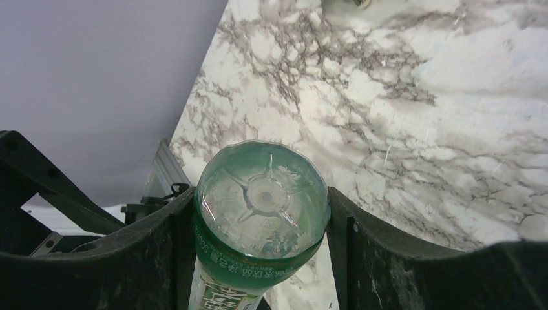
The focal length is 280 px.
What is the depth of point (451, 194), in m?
0.293
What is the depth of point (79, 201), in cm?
21.6
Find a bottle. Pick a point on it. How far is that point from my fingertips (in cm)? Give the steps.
Where the fingertips would meet: at (263, 191), depth ≈ 14.9 cm
Bottle: at (263, 212), depth ≈ 11.8 cm
Ahead = object depth - fingertip depth = 11.8 - 14.9 = -3.1 cm
Right of the fingertips ≈ 0.1 cm
Down from the fingertips ≈ 0.5 cm
Total distance = √(ahead² + right² + down²) = √((-3.1)² + 0.1² + 0.5²) = 3.1 cm
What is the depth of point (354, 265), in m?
0.092
